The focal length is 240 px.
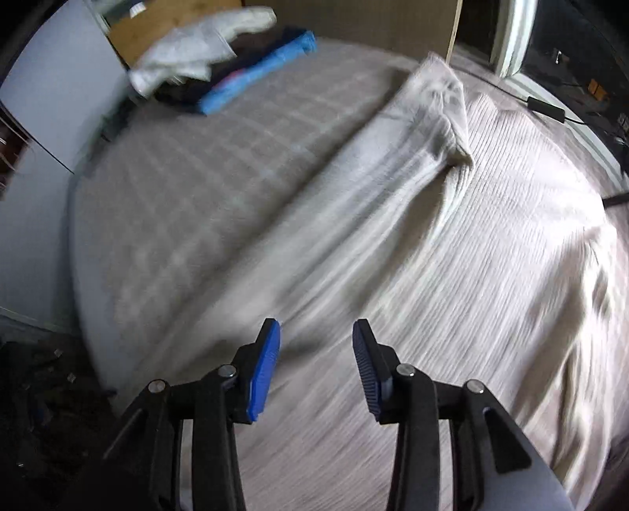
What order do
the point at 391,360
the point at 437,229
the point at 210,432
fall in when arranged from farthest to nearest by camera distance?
1. the point at 437,229
2. the point at 391,360
3. the point at 210,432

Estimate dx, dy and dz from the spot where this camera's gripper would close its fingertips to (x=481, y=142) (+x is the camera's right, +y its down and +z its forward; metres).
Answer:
(0.165, -0.157, 0.048)

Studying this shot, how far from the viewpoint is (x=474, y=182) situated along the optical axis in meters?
0.164

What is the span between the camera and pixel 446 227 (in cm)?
15.4

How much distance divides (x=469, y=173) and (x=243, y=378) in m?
0.211

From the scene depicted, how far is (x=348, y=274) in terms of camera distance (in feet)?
0.501

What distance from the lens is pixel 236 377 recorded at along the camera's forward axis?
77 mm

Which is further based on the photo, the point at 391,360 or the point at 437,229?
the point at 437,229

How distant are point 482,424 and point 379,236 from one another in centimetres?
13.0

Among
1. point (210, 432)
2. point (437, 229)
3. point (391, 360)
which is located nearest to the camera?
point (210, 432)

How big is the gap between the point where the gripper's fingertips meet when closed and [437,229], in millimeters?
105

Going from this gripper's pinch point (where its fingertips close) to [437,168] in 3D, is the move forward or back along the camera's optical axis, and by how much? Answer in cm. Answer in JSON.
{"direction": "forward", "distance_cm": 3.8}

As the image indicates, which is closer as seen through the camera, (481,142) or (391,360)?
(391,360)

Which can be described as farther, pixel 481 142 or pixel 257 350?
pixel 481 142

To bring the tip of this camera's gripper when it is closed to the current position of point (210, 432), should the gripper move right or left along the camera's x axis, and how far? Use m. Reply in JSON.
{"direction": "left", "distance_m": 0.030}

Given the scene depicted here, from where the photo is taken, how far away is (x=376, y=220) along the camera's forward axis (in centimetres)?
15.9

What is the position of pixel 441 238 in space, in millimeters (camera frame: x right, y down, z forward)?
(87, -17, 151)

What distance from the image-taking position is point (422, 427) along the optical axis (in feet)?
0.161

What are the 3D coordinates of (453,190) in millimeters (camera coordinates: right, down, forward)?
(106, -56, 158)

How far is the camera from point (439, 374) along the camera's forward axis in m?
0.123

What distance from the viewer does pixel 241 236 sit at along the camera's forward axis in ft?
0.588

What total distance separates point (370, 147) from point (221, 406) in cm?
20.0

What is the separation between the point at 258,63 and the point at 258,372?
0.391 m

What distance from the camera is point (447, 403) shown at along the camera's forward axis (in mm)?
62

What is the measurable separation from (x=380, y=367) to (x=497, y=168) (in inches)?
8.39

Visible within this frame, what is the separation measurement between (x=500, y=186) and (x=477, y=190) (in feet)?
0.099

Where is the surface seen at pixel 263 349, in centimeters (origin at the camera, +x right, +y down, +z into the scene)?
(-2.2, 3.6, 9.5)
